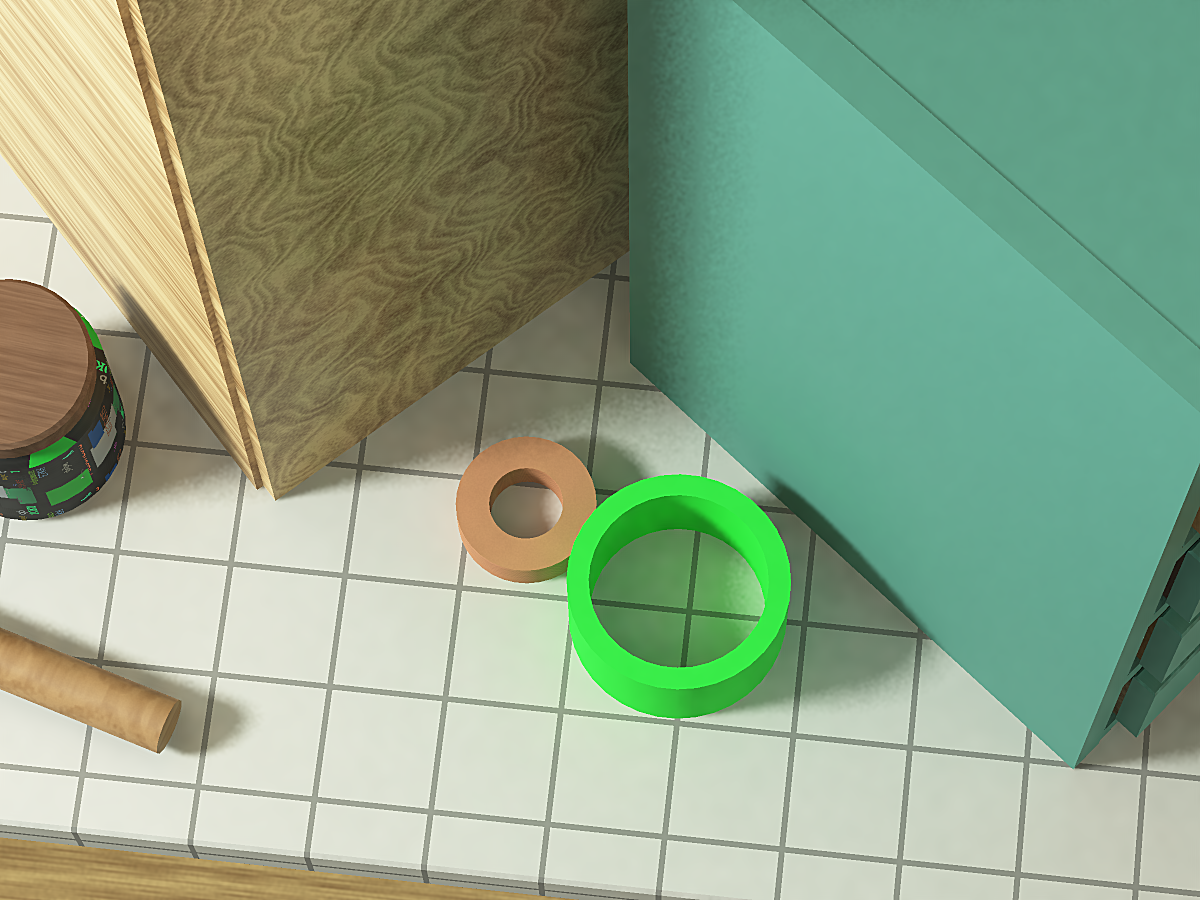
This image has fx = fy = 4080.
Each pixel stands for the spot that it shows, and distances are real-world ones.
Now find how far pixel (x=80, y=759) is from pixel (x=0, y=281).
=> 21 cm.
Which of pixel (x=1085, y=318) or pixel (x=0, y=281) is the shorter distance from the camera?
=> Pixel (x=1085, y=318).
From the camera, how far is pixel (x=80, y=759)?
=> 175 cm.
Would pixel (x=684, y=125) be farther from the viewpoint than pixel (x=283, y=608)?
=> No.
